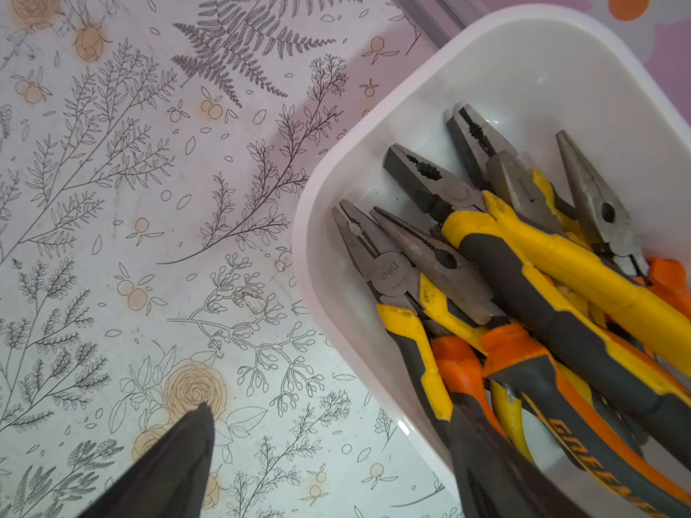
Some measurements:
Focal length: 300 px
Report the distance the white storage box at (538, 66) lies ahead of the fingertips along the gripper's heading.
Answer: About 4.6 inches
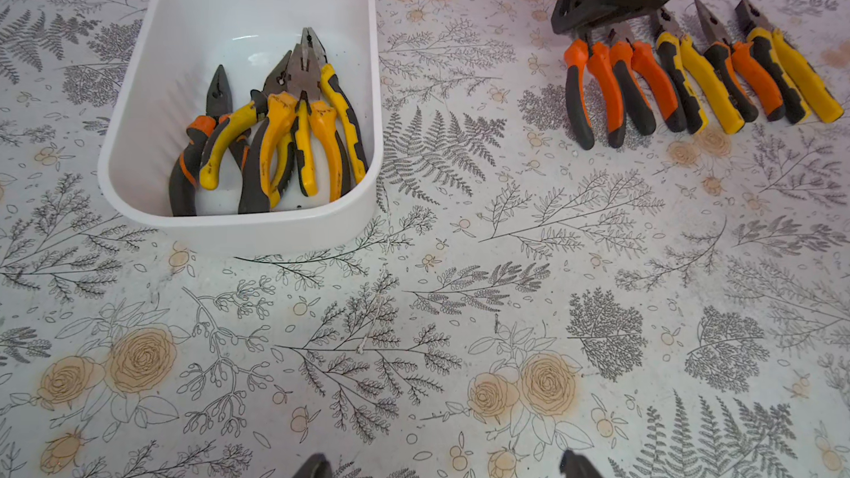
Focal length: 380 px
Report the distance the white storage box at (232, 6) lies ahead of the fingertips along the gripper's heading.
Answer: About 12.0 inches
